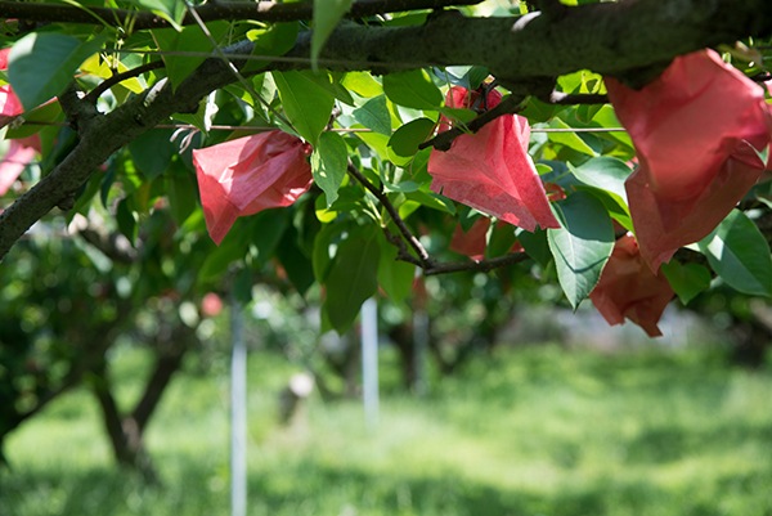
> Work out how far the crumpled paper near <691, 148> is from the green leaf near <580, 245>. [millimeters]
260 mm
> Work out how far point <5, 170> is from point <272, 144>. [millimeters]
444 mm
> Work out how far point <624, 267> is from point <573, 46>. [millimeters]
435 mm
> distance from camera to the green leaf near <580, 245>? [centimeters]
94.9 cm
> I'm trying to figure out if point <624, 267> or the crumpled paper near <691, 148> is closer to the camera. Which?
the crumpled paper near <691, 148>
